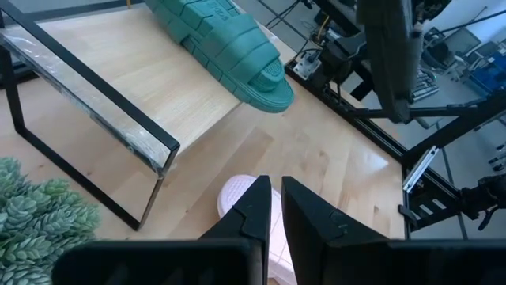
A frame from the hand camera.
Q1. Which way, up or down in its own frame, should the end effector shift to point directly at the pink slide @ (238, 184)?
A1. Move down.

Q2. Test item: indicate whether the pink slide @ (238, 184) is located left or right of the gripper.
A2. Left, I think.

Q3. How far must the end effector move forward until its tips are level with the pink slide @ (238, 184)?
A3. That'd be 239 millimetres.

